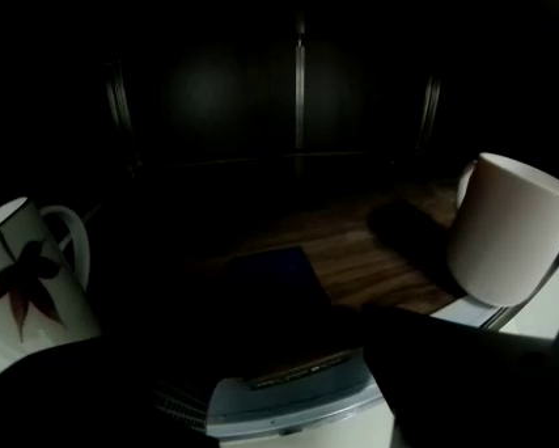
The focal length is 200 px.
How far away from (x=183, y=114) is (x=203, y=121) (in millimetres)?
41

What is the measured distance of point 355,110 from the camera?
38.4 cm

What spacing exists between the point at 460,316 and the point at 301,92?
42.2 cm

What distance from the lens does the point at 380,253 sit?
0.499 feet

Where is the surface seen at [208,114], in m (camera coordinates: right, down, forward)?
(-0.140, -0.213, 0.346)

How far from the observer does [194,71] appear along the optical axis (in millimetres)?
294

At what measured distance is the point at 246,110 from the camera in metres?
0.35

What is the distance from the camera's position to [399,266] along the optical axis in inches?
5.45

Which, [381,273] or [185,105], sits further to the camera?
[185,105]

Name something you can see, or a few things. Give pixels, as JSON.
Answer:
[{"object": "white cup", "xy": [515, 228]}]

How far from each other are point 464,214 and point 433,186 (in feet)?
0.60

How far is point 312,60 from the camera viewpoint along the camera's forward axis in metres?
0.31

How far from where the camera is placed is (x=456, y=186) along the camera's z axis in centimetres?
24.6

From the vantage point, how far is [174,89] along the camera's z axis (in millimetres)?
306

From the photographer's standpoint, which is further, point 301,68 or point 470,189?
point 301,68

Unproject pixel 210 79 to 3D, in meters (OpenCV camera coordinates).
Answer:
(-0.133, -0.268, 0.308)

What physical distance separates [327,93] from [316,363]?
0.44 m

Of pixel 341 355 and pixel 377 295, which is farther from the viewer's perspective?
pixel 377 295
